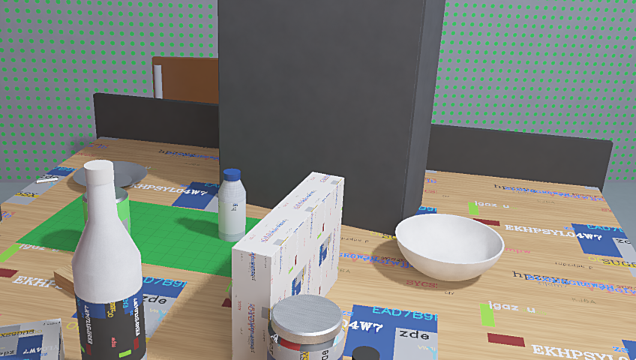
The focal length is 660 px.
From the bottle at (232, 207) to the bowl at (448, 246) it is 39.6 cm.
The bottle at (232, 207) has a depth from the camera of 117.8 cm.
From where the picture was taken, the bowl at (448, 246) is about 120.0 cm away.
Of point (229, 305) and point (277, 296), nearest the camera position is point (277, 296).
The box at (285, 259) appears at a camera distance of 84.0 cm.
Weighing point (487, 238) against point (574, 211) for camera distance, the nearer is point (487, 238).
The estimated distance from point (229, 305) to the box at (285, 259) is 21.9 cm.
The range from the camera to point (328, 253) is 102.2 cm.
